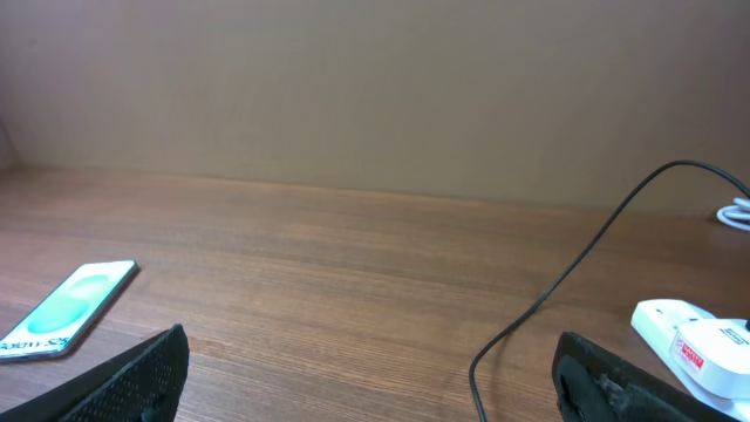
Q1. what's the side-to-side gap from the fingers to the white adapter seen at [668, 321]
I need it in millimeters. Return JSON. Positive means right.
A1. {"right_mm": 248}

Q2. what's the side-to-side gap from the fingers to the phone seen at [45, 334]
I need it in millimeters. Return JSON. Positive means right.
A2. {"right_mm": -306}

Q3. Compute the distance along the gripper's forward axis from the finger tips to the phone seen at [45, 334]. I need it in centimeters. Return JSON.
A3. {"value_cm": 19.7}

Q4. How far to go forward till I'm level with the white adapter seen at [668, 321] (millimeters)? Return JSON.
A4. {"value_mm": 179}

